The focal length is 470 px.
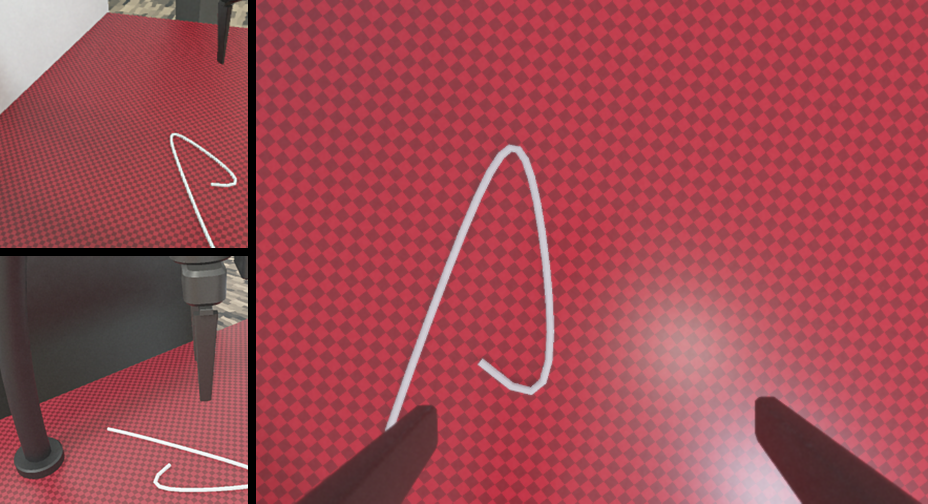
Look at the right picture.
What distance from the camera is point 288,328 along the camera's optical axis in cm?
35.2

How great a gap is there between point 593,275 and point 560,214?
52 millimetres

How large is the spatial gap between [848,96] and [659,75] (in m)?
0.144

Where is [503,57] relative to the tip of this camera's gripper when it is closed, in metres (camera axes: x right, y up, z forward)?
(-0.066, 0.188, 0.225)

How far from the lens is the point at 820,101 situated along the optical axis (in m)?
0.357

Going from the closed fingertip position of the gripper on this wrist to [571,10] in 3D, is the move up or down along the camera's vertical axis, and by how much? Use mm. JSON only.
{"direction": "up", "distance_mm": 222}

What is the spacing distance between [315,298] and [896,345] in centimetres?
44.4

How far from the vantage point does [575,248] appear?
35.6 centimetres

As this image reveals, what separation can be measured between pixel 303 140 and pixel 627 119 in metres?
0.238

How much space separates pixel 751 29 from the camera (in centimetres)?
35.3

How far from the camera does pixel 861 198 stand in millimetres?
361

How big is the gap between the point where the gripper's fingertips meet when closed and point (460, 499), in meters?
0.297

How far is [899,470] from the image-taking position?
371 millimetres

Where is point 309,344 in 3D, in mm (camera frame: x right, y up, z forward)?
(-210, -69, 352)

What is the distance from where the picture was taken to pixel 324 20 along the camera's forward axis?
1.125 ft

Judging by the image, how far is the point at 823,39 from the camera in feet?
1.164

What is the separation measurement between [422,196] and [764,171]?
25.7 centimetres

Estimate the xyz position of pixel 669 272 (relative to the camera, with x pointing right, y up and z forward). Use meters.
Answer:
(0.059, -0.016, 0.359)

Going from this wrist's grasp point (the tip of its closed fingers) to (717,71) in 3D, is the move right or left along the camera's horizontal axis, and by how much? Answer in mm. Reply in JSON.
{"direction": "right", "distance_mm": 93}

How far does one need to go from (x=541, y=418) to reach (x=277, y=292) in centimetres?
21.7

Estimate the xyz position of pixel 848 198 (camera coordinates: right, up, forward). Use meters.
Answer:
(0.196, 0.040, 0.361)

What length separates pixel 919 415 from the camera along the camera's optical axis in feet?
1.214
